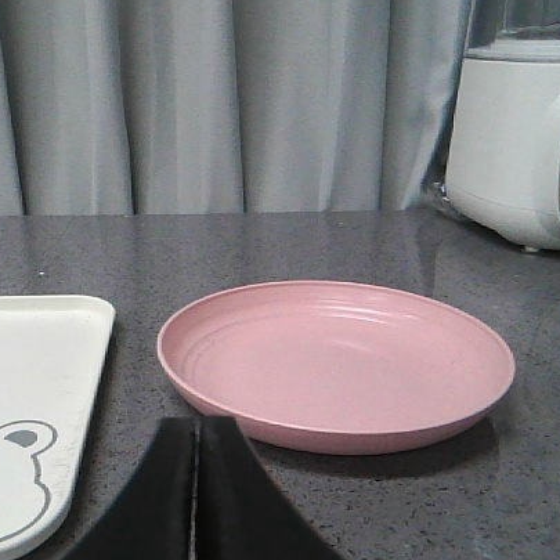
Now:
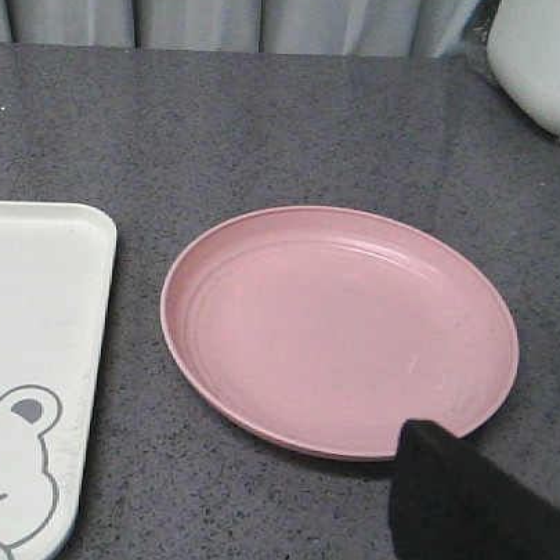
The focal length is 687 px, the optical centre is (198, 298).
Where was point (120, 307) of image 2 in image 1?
[118, 367]
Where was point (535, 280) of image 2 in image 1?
[524, 335]
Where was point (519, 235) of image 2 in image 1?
[501, 308]
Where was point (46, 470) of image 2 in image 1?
[38, 481]
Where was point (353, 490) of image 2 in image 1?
[365, 486]
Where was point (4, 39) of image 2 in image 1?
[17, 213]
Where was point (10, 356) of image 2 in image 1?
[6, 400]
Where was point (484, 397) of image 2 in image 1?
[487, 396]
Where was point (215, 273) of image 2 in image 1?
[209, 332]
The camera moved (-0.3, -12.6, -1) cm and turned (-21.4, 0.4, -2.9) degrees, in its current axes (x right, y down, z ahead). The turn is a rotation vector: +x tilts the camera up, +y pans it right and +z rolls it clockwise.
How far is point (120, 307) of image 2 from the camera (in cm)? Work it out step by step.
Same point in image 1: (118, 367)
Lens distortion: small
With the camera's turn undone = (118, 367) rotated by (21.4, -0.4, 2.9) degrees = (113, 101)
Shift in y = 101 - 307 = -206 px
Pixels from centre = 101 - 298 = -197 px
Depth = (focal length · move down - pixels from centre · move ahead) / shift = (687 · (-12.6) - (-197) · (-1)) / (-206) = (-8656.2 - 197) / (-206) = -8853.2 / (-206) = 43.0 cm
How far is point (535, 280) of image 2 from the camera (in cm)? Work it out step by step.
Same point in image 1: (524, 335)
Lens distortion: small
With the camera's turn undone = (524, 335) rotated by (21.4, -0.4, 2.9) degrees = (538, 89)
Shift in y = 89 - 280 = -191 px
Pixels from centre = 89 - 298 = -209 px
Depth = (focal length · move down - pixels from centre · move ahead) / shift = (687 · (-12.6) - (-209) · (-1)) / (-191) = (-8656.2 - 209) / (-191) = -8865.2 / (-191) = 46.4 cm
